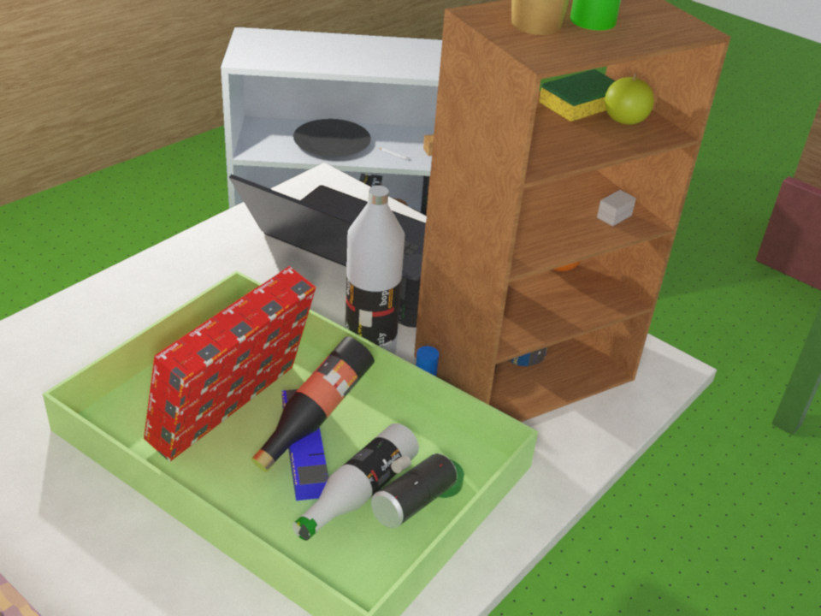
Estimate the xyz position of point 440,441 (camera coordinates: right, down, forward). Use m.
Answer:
(0.046, 0.204, 1.506)

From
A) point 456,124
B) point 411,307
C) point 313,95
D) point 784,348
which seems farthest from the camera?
point 784,348

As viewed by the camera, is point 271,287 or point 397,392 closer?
point 271,287

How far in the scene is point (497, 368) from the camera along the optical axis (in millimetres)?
1641

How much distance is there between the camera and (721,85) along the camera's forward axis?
481.6 centimetres

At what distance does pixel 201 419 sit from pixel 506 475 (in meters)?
0.448

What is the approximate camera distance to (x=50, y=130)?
3.600m

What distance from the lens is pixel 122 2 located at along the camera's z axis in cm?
355.9

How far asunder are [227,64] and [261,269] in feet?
3.474

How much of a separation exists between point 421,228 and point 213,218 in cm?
41.0

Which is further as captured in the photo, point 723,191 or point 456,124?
point 723,191

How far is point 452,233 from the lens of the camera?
1.429 m

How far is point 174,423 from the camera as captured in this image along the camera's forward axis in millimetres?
1370

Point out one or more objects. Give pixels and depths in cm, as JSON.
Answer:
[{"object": "bottle", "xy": [358, 479], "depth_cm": 134.9}, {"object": "can", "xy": [413, 490], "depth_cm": 131.5}]

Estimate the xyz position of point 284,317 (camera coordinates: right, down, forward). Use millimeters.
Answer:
(-185, 14, 1448)

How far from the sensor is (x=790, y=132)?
4.478m

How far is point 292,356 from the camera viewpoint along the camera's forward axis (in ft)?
5.177

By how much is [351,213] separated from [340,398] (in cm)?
61.0
